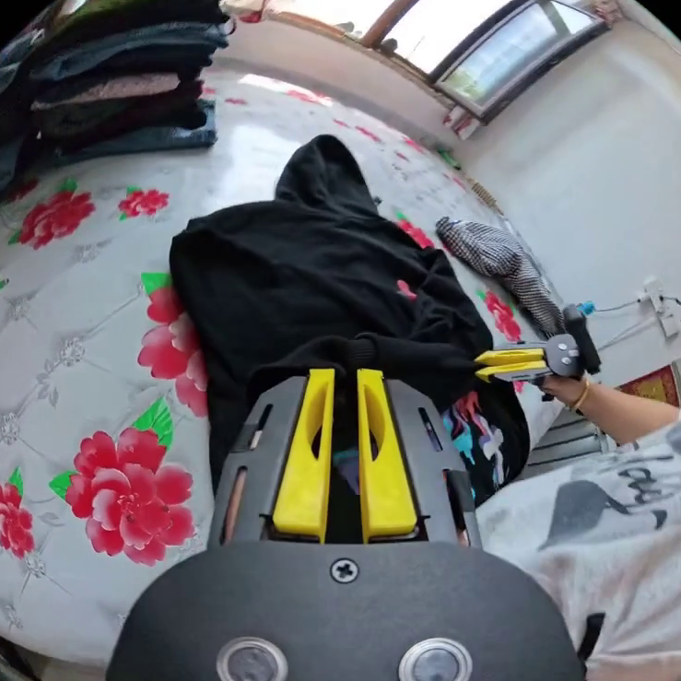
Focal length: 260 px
- How far is the spot at (521,166) from where the picture was taken in centimetres?
- 133.3cm
- How far is the spot at (312,225) from where the picture was taken in centimetres?
- 42.7cm
- How far is the spot at (549,301) from where the picture was taken in centimetres?
- 80.1cm
- How far is the spot at (408,330) from where the picture was taken in centimetres?
- 39.5cm
- How far is the spot at (372,251) from where the picture was taken in centimetres?
- 46.6cm
